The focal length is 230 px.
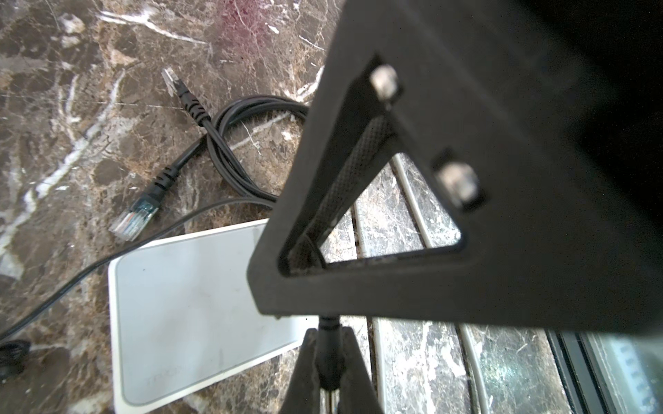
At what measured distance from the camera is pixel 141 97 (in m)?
0.162

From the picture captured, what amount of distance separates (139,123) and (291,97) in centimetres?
11.4

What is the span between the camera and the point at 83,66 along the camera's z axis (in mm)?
155

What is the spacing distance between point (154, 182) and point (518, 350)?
30.9 centimetres

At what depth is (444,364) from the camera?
175 millimetres

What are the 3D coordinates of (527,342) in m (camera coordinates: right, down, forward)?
(0.181, 0.115, 0.210)

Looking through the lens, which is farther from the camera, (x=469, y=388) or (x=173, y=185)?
(x=469, y=388)

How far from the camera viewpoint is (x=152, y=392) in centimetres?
10.1

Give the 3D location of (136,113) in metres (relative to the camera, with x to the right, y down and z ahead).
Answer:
(-0.130, -0.059, 0.158)

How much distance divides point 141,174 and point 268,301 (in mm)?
134

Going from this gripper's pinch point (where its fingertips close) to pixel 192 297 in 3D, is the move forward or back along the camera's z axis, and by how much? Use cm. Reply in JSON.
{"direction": "forward", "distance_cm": 2.3}

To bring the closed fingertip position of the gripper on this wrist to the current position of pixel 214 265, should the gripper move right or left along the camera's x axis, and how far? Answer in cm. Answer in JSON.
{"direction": "left", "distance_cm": 6.1}

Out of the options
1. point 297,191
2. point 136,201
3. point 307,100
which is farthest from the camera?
point 307,100

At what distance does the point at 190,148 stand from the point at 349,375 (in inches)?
6.16

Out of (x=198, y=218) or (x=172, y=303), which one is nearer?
(x=172, y=303)

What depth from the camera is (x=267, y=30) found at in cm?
22.2

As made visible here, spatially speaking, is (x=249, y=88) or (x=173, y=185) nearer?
(x=173, y=185)

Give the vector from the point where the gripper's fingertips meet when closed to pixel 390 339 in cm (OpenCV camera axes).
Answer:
(4.6, 3.9, 7.3)

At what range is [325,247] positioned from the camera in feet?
0.566

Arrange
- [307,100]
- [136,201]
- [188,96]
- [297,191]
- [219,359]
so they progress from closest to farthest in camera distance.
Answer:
[297,191] < [219,359] < [136,201] < [188,96] < [307,100]

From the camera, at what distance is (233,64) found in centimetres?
19.7

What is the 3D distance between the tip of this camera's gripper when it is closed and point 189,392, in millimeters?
70

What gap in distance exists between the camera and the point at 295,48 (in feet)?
0.745

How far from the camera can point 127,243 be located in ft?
0.438

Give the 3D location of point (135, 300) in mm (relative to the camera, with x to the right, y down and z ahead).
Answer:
(-91, 42, 109)

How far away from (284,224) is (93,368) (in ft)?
0.435

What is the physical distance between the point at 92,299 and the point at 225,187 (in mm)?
88
